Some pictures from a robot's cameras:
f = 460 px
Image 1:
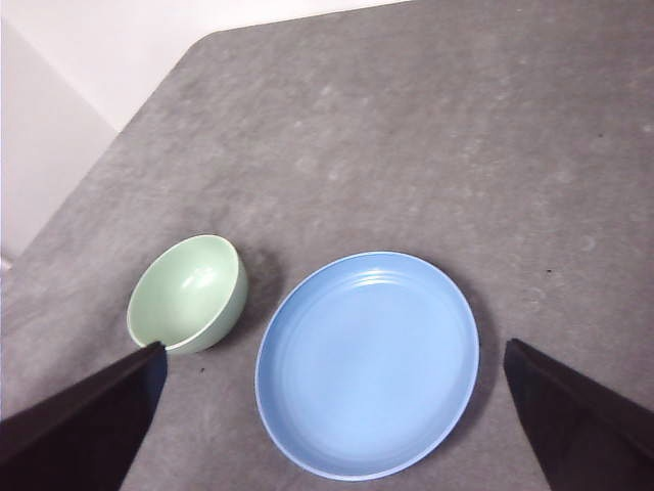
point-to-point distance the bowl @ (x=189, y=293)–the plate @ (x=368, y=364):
26 centimeters.
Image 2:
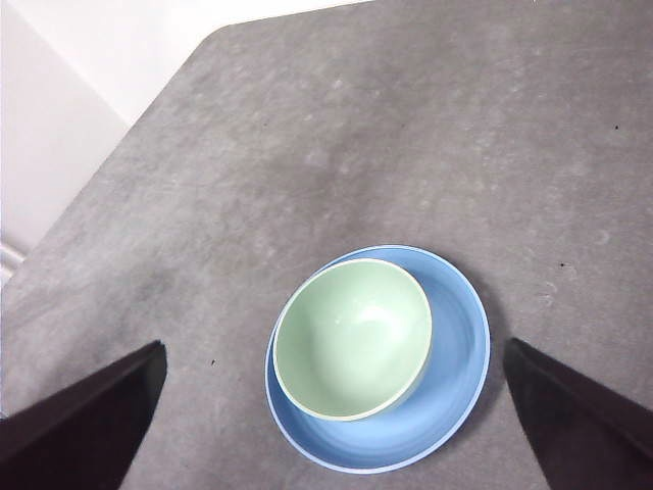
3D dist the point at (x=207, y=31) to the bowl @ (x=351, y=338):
85 centimeters.
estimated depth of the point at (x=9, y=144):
123 centimeters.
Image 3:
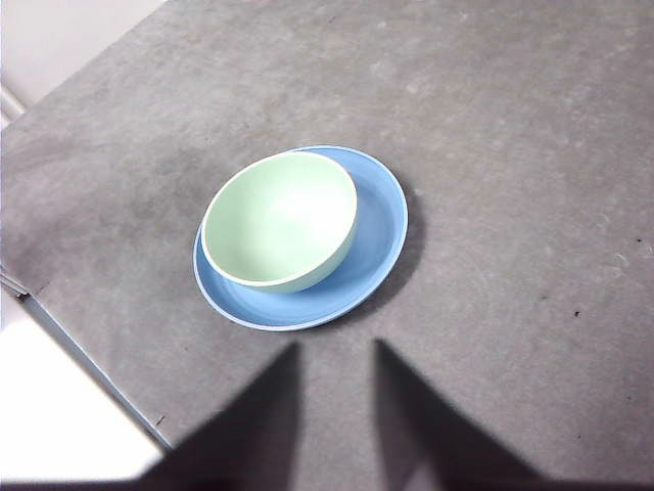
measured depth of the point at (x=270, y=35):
66 centimeters.
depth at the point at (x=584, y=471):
29 centimeters.
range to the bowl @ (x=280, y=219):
44 centimeters.
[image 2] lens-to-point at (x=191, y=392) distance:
47 centimeters.
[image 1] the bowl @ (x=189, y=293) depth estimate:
55 centimeters.
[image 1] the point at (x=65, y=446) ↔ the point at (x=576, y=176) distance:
46 centimeters.
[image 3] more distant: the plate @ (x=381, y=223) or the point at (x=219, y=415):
The plate @ (x=381, y=223).
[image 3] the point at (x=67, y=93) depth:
70 centimeters.
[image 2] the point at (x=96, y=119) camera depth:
133 centimeters.
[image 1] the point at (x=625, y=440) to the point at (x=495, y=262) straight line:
36 centimeters.
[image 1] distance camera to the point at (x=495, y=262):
42 centimeters.
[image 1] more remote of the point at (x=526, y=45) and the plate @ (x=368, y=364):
The point at (x=526, y=45).
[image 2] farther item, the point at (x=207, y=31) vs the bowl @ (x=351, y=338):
The point at (x=207, y=31).
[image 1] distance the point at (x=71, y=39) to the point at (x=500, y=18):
100 centimeters.
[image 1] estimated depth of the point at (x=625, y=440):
8 centimeters.
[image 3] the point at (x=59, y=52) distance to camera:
124 centimeters.
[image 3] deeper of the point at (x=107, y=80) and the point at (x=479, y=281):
The point at (x=107, y=80).
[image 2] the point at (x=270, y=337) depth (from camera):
47 centimeters.
